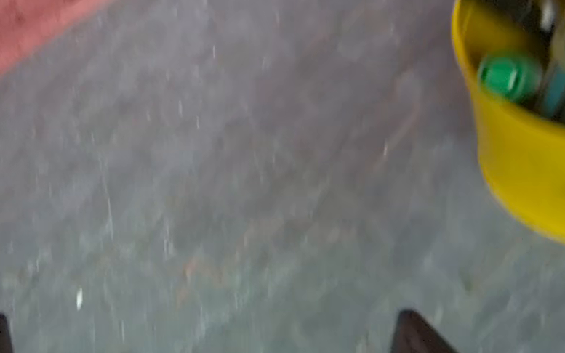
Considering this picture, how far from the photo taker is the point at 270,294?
1.049 feet

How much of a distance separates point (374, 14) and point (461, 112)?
93mm

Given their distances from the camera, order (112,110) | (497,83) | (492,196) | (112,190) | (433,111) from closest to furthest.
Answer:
(497,83) → (492,196) → (433,111) → (112,190) → (112,110)

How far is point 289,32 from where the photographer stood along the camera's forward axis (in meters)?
0.382

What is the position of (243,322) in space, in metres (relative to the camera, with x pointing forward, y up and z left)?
(0.321, -0.079, 0.027)

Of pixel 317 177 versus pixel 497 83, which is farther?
pixel 317 177

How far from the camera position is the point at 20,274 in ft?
1.307

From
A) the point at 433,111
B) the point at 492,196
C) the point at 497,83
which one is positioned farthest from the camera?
the point at 433,111

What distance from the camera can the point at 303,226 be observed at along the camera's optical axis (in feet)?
1.071

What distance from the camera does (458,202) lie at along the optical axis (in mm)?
301

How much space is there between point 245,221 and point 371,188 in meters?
0.084

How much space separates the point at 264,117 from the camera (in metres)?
0.364

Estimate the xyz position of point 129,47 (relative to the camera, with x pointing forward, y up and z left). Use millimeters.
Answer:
(447, 116, 149)

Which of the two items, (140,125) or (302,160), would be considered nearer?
(302,160)

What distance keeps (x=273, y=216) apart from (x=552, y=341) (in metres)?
0.150

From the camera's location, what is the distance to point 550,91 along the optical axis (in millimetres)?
221

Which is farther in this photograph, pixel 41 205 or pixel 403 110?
pixel 41 205

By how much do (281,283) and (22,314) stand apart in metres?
0.216

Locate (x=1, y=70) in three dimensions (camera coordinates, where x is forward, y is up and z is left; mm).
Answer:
(518, 112, 329)

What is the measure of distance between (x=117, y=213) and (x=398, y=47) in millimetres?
239

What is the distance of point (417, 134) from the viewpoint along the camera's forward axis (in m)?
0.321

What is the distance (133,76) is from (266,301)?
22.6cm

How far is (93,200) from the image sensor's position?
15.62 inches
